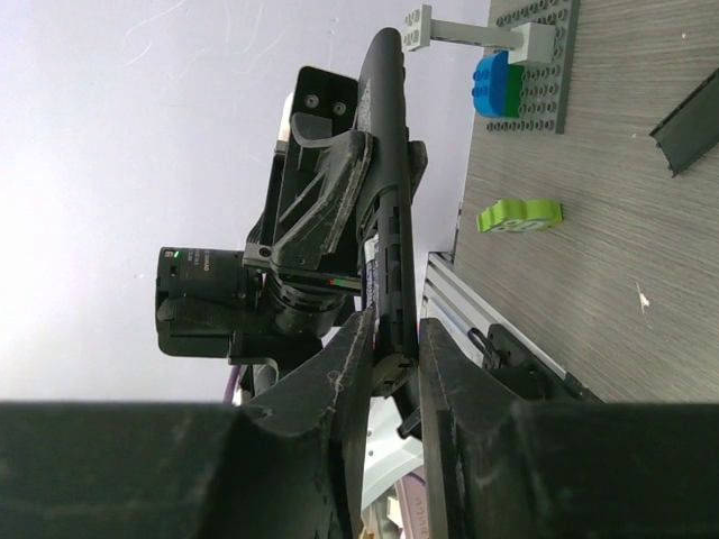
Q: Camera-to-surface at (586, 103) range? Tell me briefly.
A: Maybe 40.3 centimeters.
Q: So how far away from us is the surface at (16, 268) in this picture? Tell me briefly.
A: Depth: 59.8 centimeters.
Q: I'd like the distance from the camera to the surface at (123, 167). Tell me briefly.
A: 58.7 centimeters from the camera.
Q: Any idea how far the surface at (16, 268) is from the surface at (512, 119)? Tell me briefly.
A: About 58.8 centimeters.
